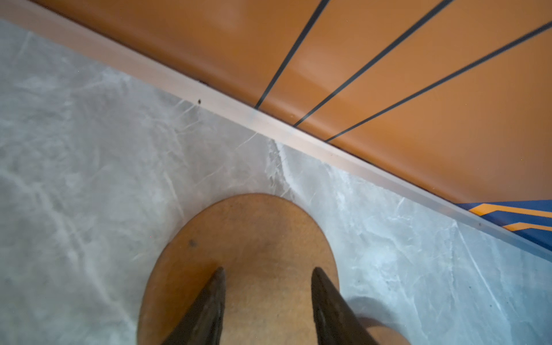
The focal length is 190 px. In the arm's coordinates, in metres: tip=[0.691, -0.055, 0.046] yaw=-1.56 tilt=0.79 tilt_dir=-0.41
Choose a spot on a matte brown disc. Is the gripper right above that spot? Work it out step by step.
Matte brown disc: at (247, 239)
Where the gripper would land: (256, 272)
Offset right in the image ~ -0.006 m
Offset up in the image ~ 0.017 m
Image right, in the arm's axes = (cos(yaw), sin(yaw)) = (cos(-1.56), sin(-1.56)) = (0.011, -1.000)
Image up, in the arm's axes = (-sin(yaw), cos(yaw)) = (1.000, 0.011)
Move = offset right * image right + offset up * image up = -0.006 * (0.011, -1.000) + 0.017 * (1.000, 0.011) = (0.017, 0.006) m
Target = tip + move = (0.691, -0.055) + (0.017, 0.006) = (0.708, -0.049) m
Length of the move = sqrt(0.017**2 + 0.006**2) = 0.018 m
Lined up (within 0.02 m)? 0.018 < 0.02, so yes
